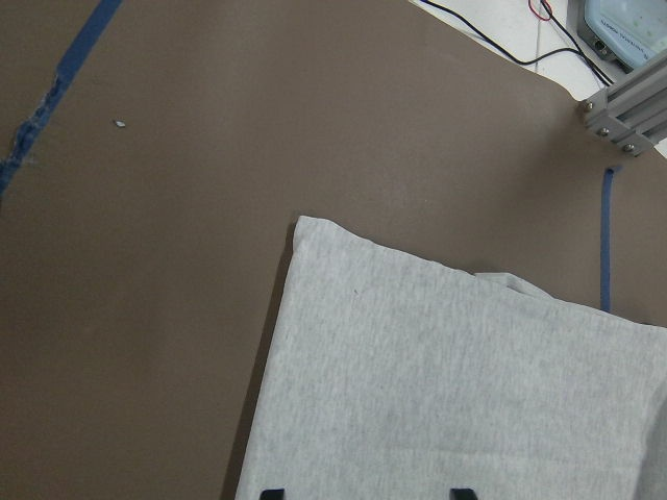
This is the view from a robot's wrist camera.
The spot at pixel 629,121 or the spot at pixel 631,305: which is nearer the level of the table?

The spot at pixel 631,305

